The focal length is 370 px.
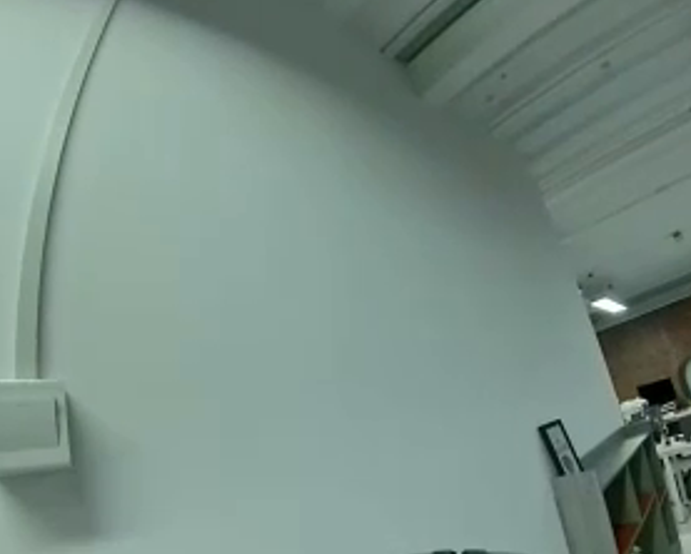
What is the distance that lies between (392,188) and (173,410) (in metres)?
0.710

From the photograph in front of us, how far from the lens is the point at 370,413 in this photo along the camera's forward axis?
23.04 inches

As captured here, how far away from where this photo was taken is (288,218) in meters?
0.694

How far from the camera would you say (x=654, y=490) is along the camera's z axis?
93.7 cm

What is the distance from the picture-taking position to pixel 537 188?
1893 millimetres

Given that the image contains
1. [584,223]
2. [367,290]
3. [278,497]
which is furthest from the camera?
[584,223]

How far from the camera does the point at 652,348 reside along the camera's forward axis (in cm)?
409.9

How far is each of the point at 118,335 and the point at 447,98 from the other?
1.348 meters

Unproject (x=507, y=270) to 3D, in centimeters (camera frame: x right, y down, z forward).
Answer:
(51.8, -3.7, 116.4)

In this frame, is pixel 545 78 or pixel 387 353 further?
pixel 545 78

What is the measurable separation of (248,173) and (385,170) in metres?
0.390

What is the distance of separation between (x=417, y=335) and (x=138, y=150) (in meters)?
0.577

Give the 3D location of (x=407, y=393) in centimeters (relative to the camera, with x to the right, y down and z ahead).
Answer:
(10.7, 20.7, 65.1)

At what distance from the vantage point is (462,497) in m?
0.594

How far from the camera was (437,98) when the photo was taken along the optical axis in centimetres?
138.1

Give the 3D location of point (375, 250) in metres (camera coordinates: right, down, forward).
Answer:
(0.060, -0.055, 0.794)

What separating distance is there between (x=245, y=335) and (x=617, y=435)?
145.9 centimetres

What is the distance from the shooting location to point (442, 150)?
1258 mm

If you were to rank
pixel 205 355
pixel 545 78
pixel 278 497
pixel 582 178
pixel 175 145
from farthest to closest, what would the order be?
pixel 582 178, pixel 545 78, pixel 175 145, pixel 205 355, pixel 278 497

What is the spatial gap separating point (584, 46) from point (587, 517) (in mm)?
1793

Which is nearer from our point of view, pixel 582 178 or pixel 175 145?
pixel 175 145

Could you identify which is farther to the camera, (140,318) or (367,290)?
(367,290)

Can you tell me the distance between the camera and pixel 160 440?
40.5 centimetres
